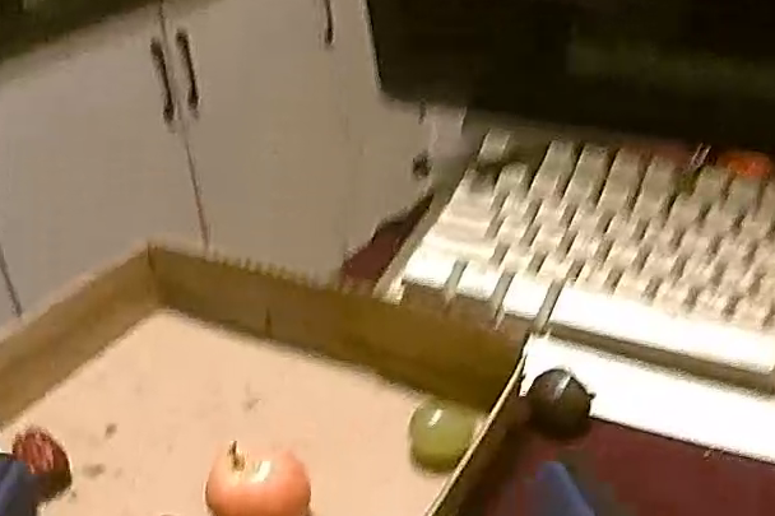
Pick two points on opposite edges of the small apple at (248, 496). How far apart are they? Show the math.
True span ≈ 3.5 cm
Edge pixels: (205, 496), (310, 496)
Apparent span = 310 - 205 = 105 px
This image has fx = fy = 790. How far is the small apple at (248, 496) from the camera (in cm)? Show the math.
Distance = focal length * true span / apparent span = 790 * 3.5 / 105 = 26.3 cm
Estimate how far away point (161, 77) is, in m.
1.201
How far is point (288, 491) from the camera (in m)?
0.252
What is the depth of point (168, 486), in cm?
29.1
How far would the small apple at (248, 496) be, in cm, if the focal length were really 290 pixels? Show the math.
Distance = focal length * true span / apparent span = 290 * 3.5 / 105 = 9.7 cm
